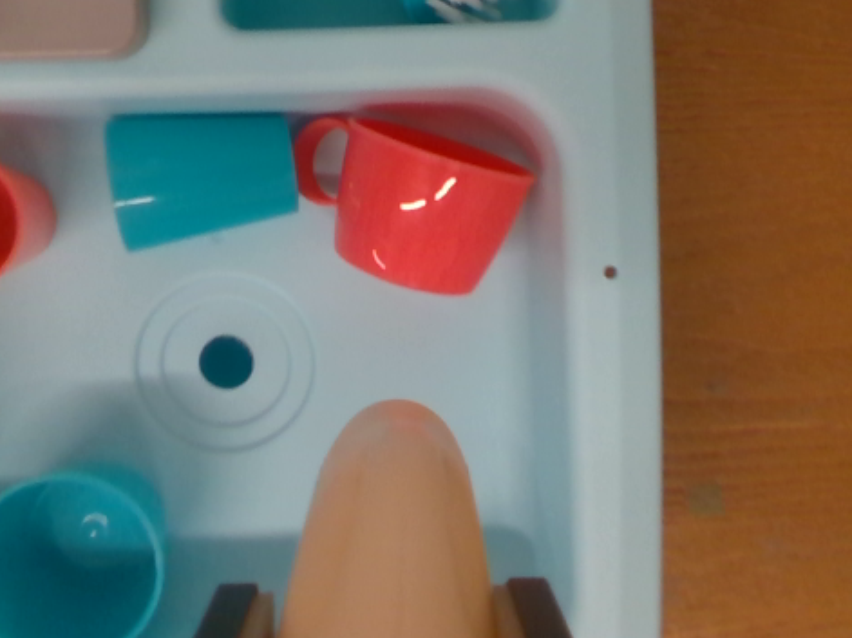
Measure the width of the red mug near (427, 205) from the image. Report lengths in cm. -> roughly 4.4 centimetres
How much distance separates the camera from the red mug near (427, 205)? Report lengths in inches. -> That's 12.3 inches.
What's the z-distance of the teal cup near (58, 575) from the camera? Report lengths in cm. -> Looks like 35.3 centimetres.
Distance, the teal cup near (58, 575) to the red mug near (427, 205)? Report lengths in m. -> About 0.169 metres, straight-line.
